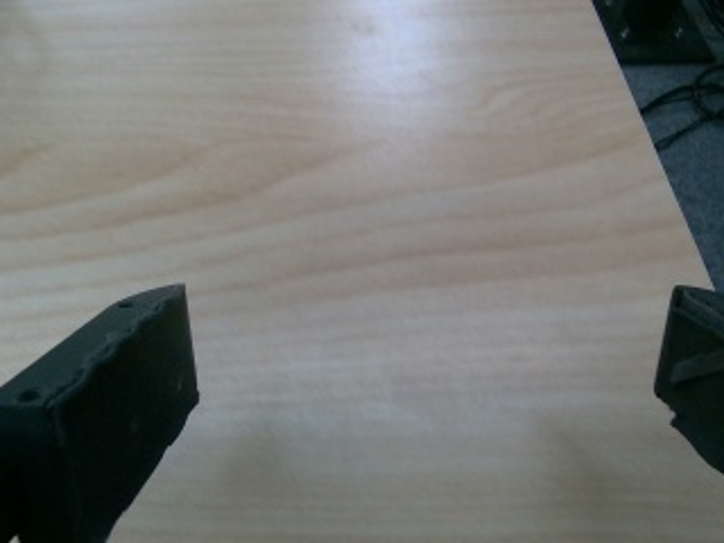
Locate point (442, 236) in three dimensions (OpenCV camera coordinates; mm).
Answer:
(23, -10, 140)

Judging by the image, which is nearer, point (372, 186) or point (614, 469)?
point (614, 469)

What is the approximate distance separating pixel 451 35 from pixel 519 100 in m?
0.042

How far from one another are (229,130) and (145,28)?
0.069 meters

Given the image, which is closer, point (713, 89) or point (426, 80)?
point (426, 80)

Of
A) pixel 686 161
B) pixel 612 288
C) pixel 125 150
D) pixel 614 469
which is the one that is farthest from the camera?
pixel 686 161

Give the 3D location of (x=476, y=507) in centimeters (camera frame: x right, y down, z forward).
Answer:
(2.4, 5.1, 10.4)

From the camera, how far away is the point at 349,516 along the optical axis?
10.4 centimetres

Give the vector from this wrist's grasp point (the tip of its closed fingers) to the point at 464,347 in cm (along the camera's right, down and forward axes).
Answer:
(1.2, 1.3, 1.1)

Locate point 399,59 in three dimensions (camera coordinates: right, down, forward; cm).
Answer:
(1.4, -7.8, 18.0)

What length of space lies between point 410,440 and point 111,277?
0.090 metres

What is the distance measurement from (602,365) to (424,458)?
0.164ft

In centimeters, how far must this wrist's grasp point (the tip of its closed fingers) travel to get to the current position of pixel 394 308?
1.8

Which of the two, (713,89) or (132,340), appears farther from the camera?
(713,89)

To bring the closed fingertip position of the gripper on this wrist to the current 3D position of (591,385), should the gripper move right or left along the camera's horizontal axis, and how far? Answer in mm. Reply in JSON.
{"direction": "right", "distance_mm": 42}

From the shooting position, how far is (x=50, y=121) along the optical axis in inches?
6.60

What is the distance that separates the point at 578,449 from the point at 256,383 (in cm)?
7.6

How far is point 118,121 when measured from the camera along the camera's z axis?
6.56 inches

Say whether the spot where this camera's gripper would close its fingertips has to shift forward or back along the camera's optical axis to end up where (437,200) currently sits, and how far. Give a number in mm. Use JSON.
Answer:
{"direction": "forward", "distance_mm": 35}

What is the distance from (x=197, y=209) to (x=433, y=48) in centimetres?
10.6

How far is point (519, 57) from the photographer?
0.179 metres

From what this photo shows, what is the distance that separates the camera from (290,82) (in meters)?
0.175

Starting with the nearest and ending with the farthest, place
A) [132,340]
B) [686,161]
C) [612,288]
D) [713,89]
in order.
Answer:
[132,340], [612,288], [686,161], [713,89]

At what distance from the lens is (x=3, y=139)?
16.4 cm

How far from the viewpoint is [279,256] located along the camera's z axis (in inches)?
5.42

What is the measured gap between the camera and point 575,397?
115mm

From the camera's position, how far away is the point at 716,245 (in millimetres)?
919
